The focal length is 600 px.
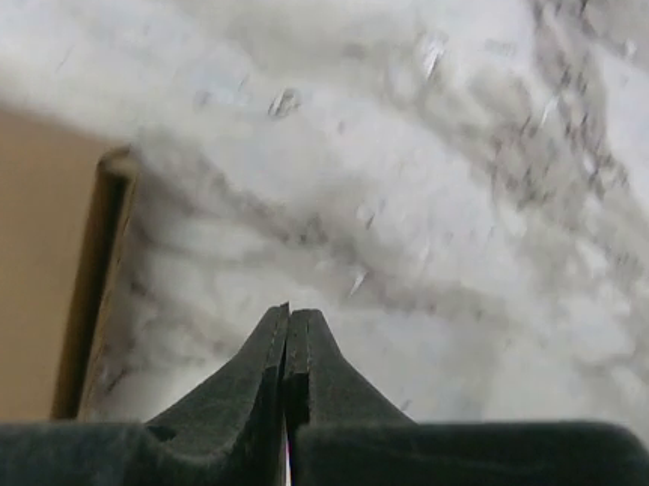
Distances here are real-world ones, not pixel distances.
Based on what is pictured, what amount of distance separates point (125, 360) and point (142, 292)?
0.024 metres

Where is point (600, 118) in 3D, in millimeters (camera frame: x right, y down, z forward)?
(84, -38, 181)

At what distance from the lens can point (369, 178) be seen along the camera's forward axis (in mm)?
182

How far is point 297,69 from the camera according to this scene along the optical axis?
17.3cm

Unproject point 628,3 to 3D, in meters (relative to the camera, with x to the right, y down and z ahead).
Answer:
(0.090, -0.071, 0.174)

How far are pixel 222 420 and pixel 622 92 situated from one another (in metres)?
0.161

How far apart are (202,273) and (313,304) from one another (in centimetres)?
3.7

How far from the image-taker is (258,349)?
4.36 inches

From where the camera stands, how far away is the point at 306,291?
0.620 feet

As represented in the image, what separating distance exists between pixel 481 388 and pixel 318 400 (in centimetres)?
12.8

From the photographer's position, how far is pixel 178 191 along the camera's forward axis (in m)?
0.180

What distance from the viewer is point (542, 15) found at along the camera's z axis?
0.174 metres

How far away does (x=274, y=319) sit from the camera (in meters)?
0.132

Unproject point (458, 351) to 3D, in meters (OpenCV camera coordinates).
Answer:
(0.044, 0.036, 0.196)

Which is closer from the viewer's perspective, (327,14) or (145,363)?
(327,14)

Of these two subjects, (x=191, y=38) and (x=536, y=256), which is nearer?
(x=191, y=38)

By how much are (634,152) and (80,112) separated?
0.169 m

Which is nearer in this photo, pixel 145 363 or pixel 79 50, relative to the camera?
pixel 79 50

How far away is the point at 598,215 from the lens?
0.619ft

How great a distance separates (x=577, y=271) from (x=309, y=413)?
5.48 inches

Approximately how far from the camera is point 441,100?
0.178 m
